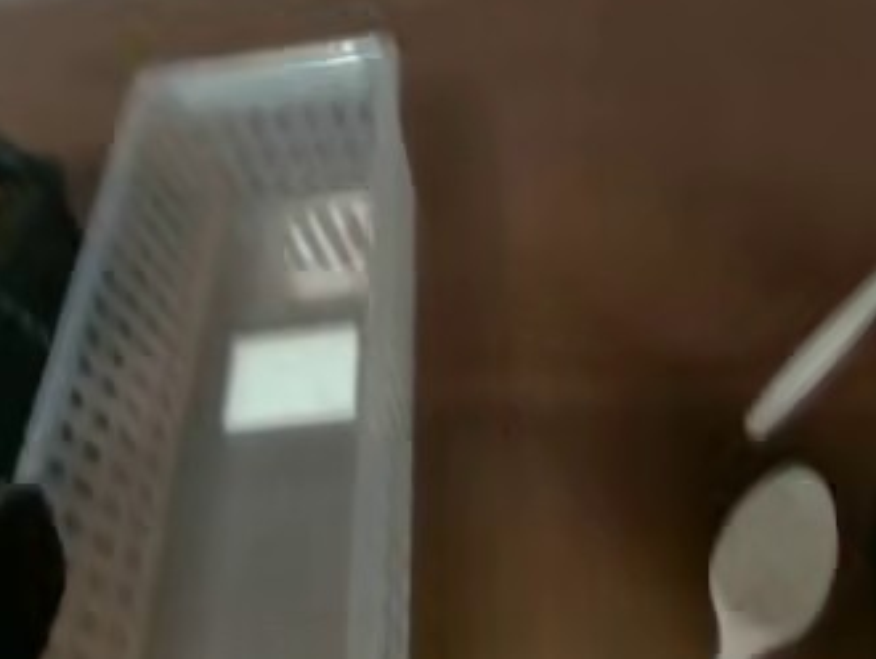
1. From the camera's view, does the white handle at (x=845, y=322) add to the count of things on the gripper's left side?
No
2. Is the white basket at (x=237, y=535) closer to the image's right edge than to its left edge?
No
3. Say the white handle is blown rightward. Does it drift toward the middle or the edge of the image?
The edge
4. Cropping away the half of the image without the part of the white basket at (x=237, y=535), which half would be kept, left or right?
Left
